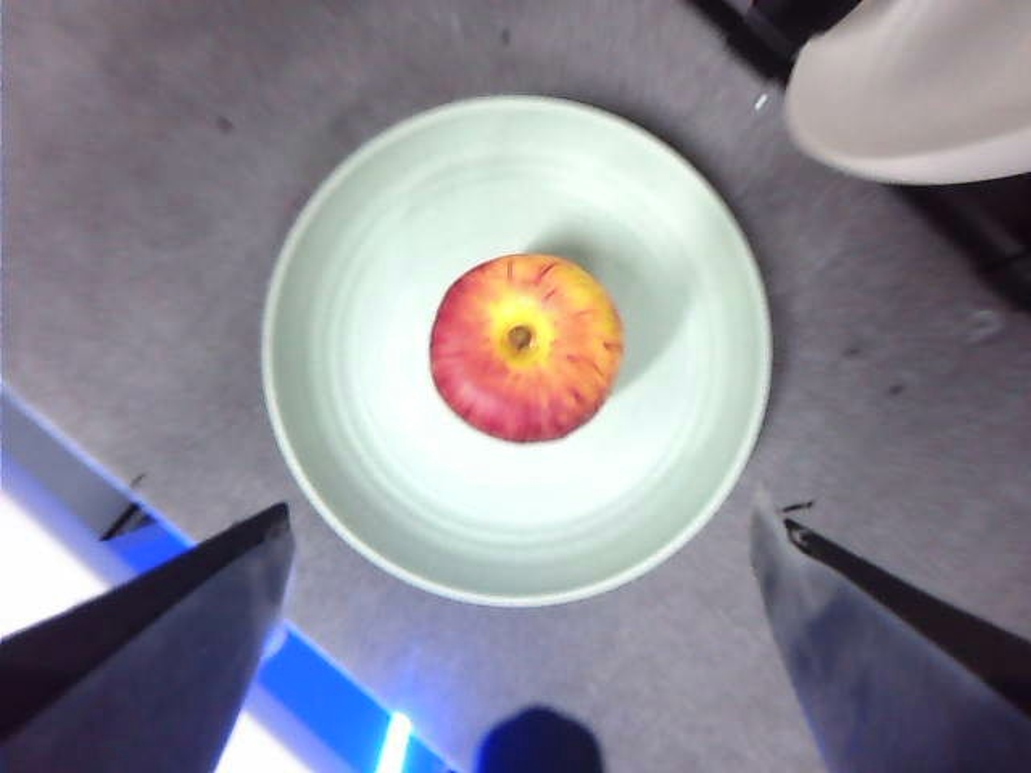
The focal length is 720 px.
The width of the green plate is 20.0 centimeters.
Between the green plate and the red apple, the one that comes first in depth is the red apple.
